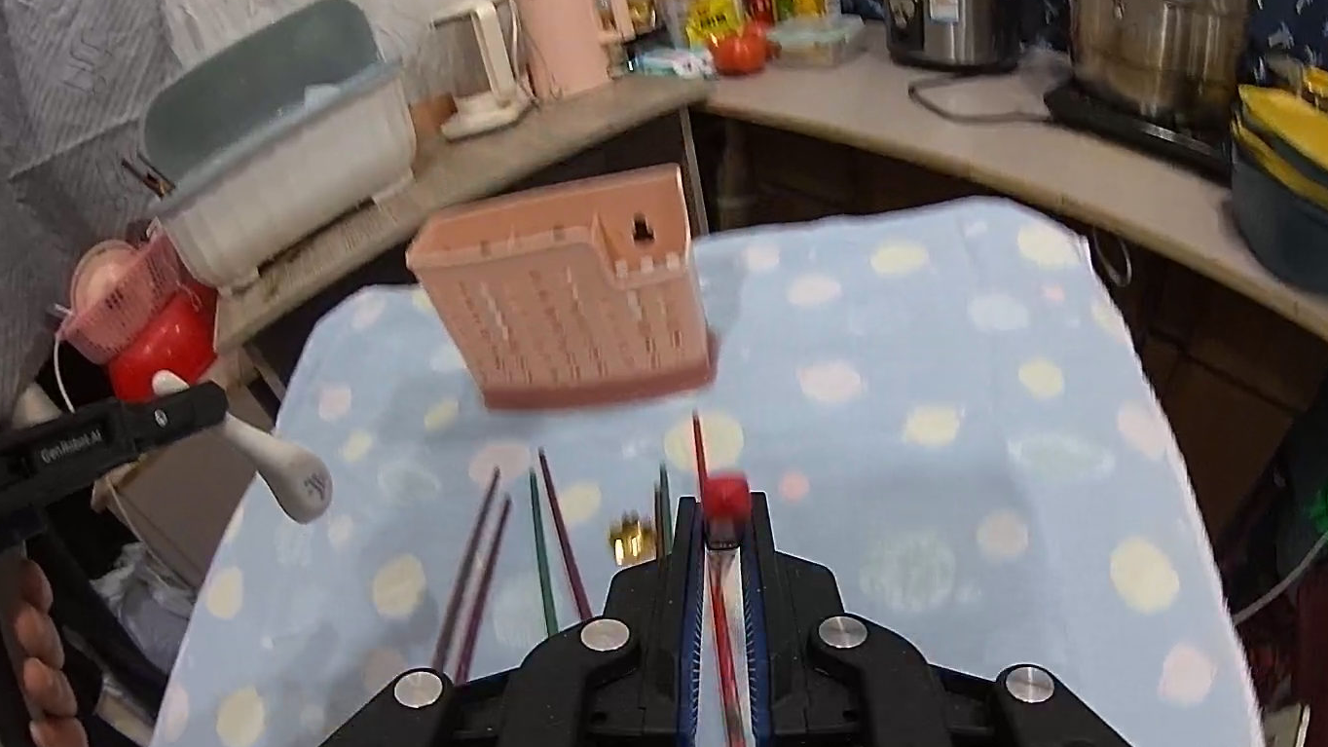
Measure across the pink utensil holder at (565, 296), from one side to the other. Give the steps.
Physical size ~ 15.8 cm
Opposite edges: (537, 189), (582, 405)
Size in the image = sqrt((582 - 537)**2 + (405 - 189)**2) = 221 px
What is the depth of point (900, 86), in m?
0.85
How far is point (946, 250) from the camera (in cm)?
49.1
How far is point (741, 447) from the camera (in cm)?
38.9
